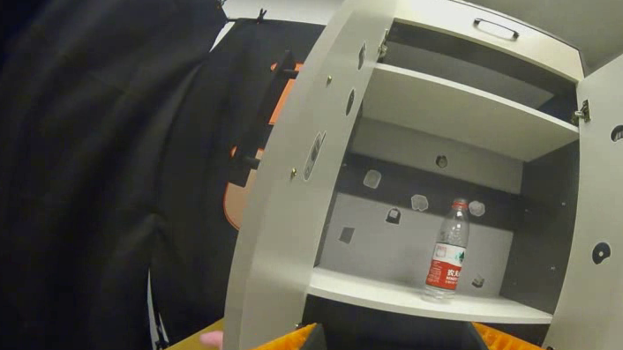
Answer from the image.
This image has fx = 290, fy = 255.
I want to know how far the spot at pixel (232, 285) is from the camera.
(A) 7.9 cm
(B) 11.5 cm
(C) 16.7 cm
(C)

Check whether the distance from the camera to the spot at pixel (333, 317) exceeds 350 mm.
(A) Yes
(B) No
(A)

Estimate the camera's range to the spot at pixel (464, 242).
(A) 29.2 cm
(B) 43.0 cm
(B)

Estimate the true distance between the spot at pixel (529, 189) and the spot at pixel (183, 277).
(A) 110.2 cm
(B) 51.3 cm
(A)

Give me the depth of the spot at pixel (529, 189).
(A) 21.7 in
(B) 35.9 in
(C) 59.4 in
(A)

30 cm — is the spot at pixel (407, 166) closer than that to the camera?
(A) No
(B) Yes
(A)

